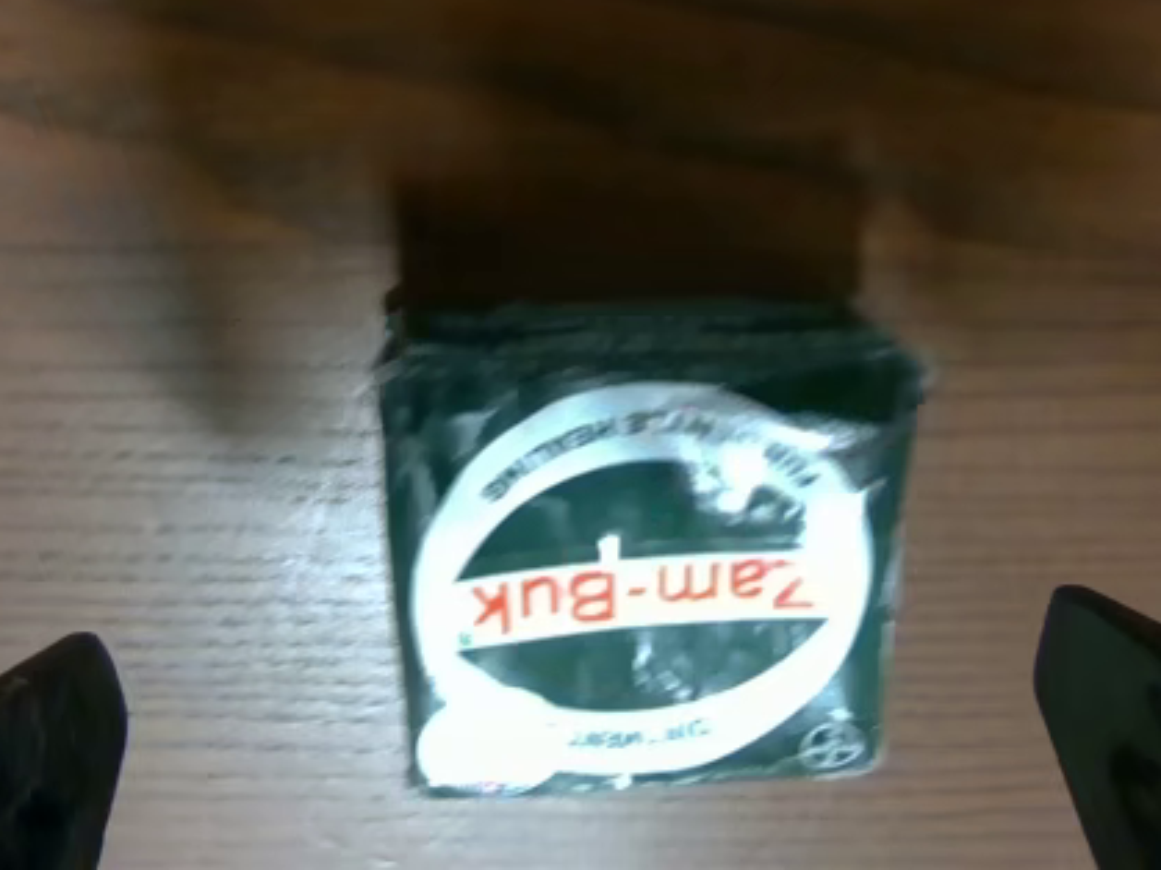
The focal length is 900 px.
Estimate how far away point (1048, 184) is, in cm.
12.1
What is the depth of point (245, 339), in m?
0.121
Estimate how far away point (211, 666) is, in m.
0.137
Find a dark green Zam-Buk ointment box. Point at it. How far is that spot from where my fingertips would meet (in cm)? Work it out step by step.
Where the fingertips would meet: pixel (552, 698), depth ≈ 9.5 cm
Dark green Zam-Buk ointment box: pixel (647, 453), depth ≈ 10.3 cm
Ahead = object depth - fingertip depth = 10.3 - 9.5 = 0.8 cm
Right of the fingertips ≈ 1.1 cm
Down from the fingertips ≈ -2.5 cm
Total distance = sqrt(ahead^2 + right^2 + down^2) = sqrt(0.8^2 + 1.1^2 + (-2.5)^2) = 2.8 cm
